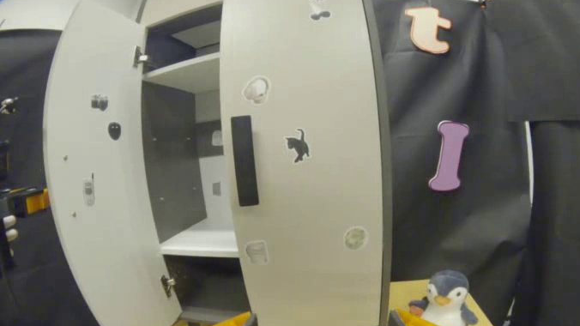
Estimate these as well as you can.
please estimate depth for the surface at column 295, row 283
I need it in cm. 46.0 cm
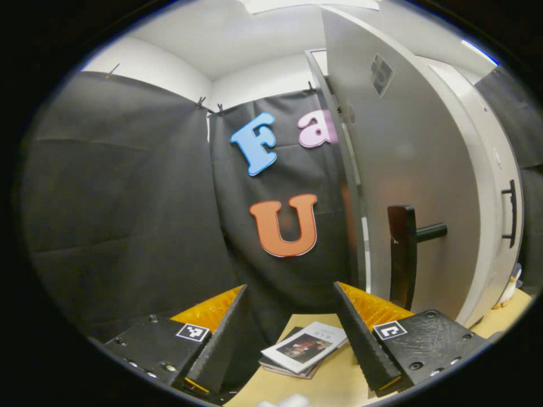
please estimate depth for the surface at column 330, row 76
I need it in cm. 29.2 cm
